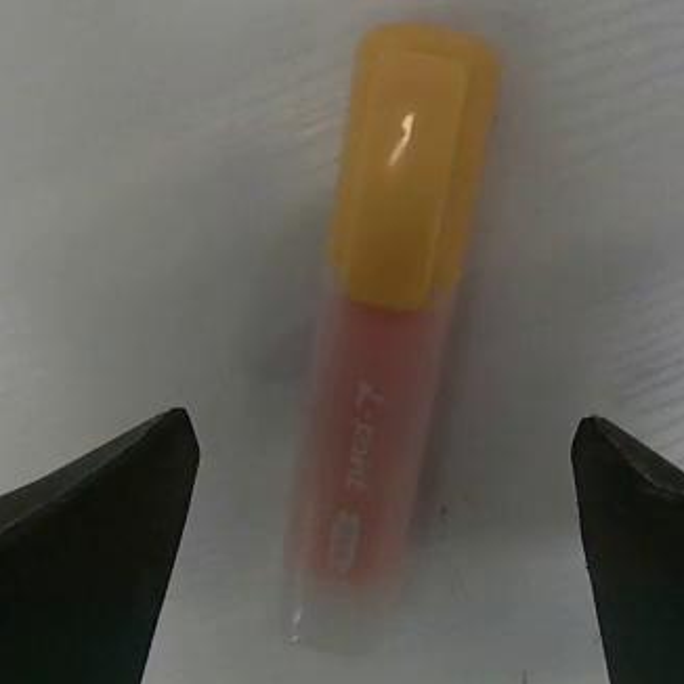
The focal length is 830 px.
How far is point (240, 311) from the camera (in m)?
0.154
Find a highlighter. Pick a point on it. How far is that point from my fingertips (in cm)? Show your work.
Where the fingertips would meet: at (383, 437), depth ≈ 14.9 cm
Highlighter: at (424, 80), depth ≈ 12.7 cm
Ahead = object depth − fingertip depth = 12.7 − 14.9 = -2.2 cm
Right of the fingertips ≈ 0.7 cm
Down from the fingertips ≈ -5.8 cm
Distance = √(ahead² + right² + down²) = √((-2.2)² + 0.7² + (-5.8)²) = 6.2 cm
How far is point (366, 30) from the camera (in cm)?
13.9
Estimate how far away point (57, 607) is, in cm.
9.5
